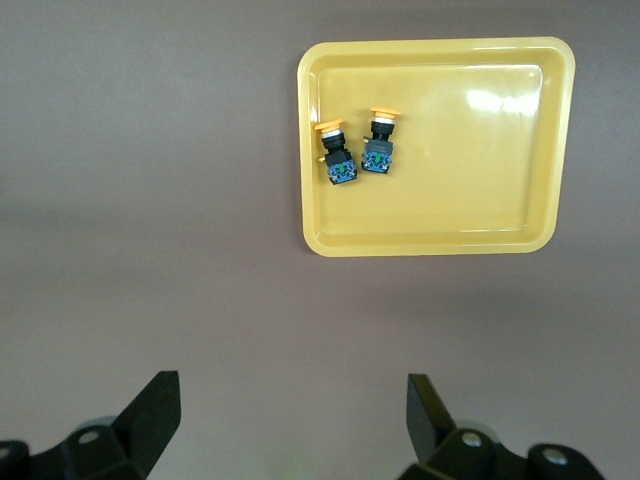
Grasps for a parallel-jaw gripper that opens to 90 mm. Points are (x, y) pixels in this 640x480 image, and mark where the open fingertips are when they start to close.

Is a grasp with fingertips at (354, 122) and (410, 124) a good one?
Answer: Yes

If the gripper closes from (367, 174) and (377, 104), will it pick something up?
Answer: Yes

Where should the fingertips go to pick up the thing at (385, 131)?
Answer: [[355, 138], [398, 143]]

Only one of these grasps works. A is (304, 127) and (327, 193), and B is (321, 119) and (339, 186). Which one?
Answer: B

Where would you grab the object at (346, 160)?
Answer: [[328, 117], [342, 185]]

